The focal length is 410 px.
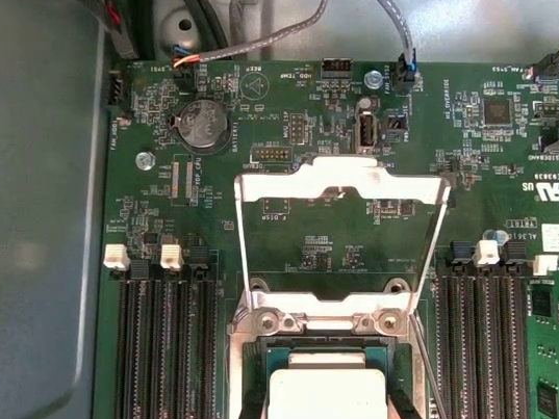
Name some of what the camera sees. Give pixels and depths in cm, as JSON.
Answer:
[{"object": "cpu cover", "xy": [341, 179], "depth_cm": 11.3}, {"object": "socket", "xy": [487, 360], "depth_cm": 14.9}]

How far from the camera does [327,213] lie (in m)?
0.165

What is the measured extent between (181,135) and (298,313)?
0.084 m

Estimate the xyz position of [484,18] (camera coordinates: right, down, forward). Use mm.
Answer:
(96, -90, 191)

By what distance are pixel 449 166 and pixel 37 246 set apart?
15.3 cm

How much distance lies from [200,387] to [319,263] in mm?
66

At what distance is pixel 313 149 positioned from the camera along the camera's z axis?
0.170m

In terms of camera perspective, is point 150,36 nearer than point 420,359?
No

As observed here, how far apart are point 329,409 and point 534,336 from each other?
0.081m

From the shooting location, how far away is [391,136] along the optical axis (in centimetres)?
16.7

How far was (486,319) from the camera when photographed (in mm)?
152

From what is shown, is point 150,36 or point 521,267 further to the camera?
point 150,36

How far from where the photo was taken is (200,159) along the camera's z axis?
17.2 cm

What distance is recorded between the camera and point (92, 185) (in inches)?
6.52

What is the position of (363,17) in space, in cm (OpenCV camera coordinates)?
(3.9, -9.0, 19.4)

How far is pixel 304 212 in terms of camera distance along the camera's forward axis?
0.545 feet

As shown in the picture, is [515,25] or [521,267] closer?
[521,267]

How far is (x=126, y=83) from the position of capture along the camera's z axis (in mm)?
176
